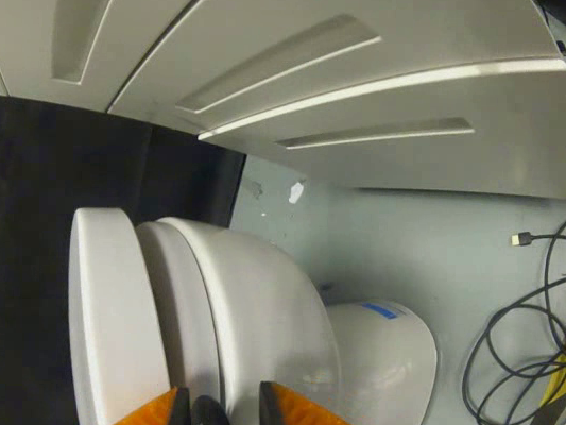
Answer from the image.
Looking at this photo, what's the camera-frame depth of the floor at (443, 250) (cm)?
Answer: 46.9
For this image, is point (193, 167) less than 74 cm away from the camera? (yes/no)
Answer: no
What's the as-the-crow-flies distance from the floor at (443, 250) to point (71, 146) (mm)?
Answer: 909
